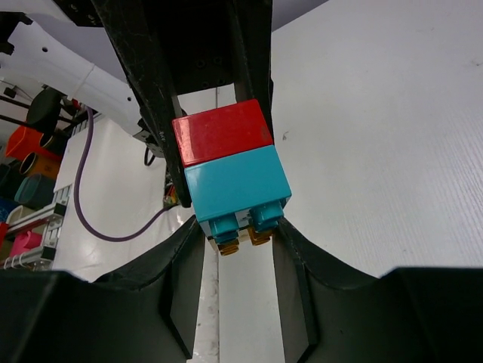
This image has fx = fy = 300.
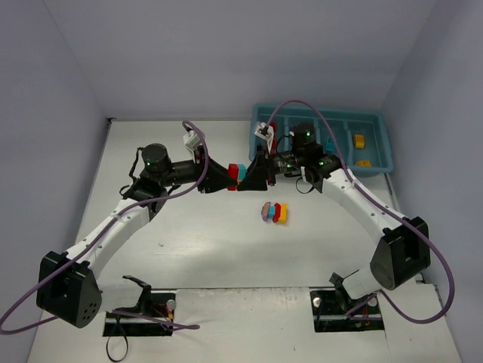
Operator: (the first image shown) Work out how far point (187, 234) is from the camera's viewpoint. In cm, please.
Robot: 11.4
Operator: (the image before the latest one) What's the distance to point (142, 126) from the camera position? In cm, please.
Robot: 46.3
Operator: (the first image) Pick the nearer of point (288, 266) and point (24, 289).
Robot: point (24, 289)
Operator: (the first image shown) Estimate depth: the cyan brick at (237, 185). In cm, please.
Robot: 9.7
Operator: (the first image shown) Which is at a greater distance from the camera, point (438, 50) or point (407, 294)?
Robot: point (438, 50)
